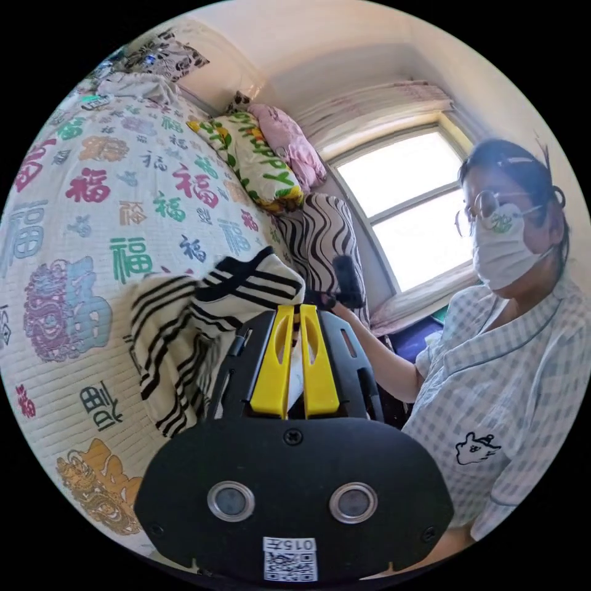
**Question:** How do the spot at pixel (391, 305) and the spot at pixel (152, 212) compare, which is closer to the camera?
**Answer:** I'd say the spot at pixel (152, 212).

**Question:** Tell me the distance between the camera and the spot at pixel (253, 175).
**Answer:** That's 102.4cm.

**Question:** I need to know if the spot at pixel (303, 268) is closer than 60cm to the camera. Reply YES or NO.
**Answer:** NO.

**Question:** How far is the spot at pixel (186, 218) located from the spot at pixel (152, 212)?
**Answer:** I'd say 13.4cm.

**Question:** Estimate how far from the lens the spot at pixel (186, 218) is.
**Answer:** Roughly 50.3cm from the viewpoint.

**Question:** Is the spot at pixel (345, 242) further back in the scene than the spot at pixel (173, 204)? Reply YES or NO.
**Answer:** YES.

